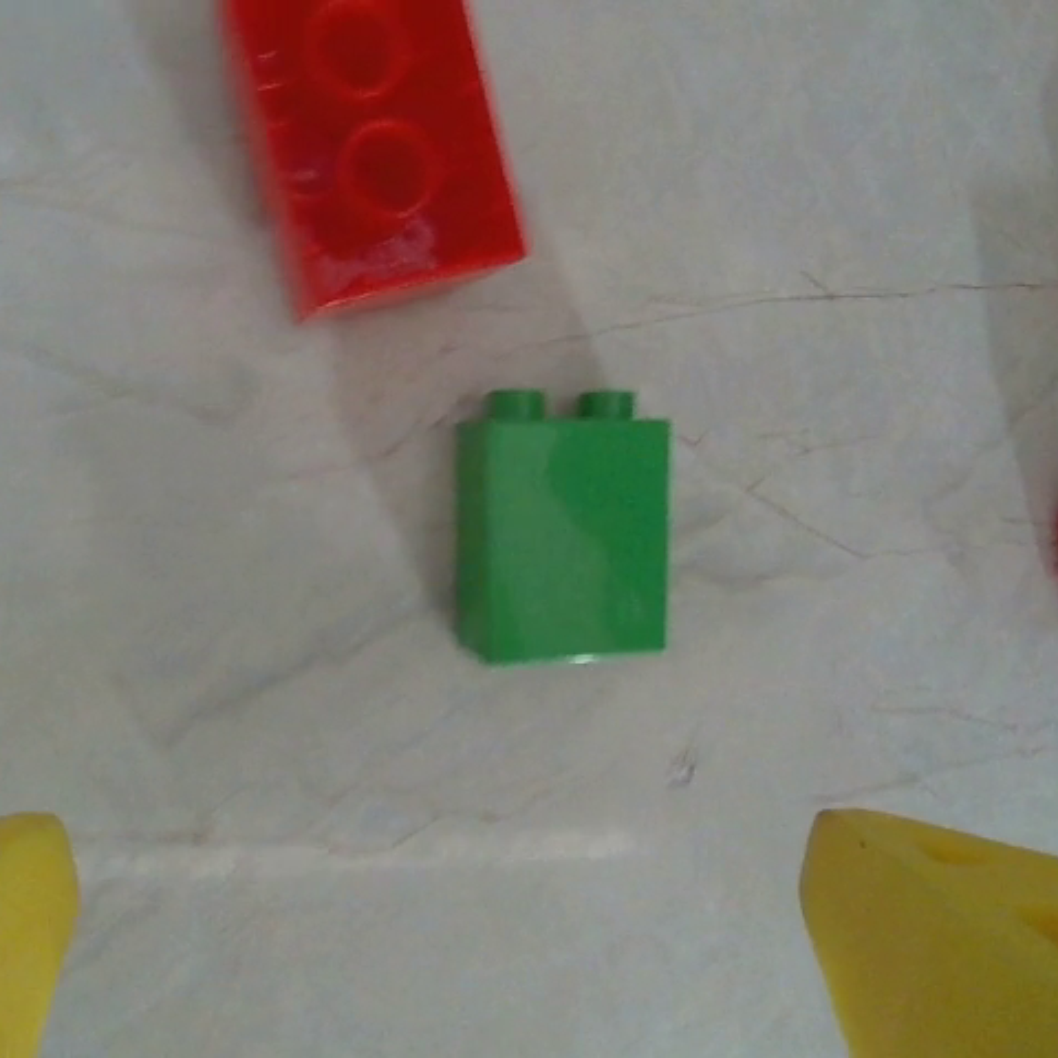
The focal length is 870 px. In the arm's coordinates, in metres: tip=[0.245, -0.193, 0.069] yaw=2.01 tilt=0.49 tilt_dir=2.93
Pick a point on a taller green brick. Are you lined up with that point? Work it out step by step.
Taller green brick: pixel (563, 497)
Where the gripper would land: (337, 723)
Offset right in the picture ≈ 0.033 m
Offset up in the picture ≈ 0.037 m
Picture right, in the arm's axes = (cos(yaw), sin(yaw)) = (cos(2.01), sin(2.01)) = (-0.425, 0.905)
Picture up, in the arm's axes = (-sin(yaw), cos(yaw)) = (-0.905, -0.425)
Move = offset right * picture right + offset up * picture up = 0.033 * (-0.425, 0.905) + 0.037 * (-0.905, -0.425) = (-0.048, 0.014) m
Target = tip + move = (0.245, -0.193) + (-0.048, 0.014) = (0.197, -0.179) m
Distance to move = sqrt((-0.048)^2 + 0.014^2) = 0.050 m
Lined up (within 0.02 m)? 0.050 >= 0.02, so no
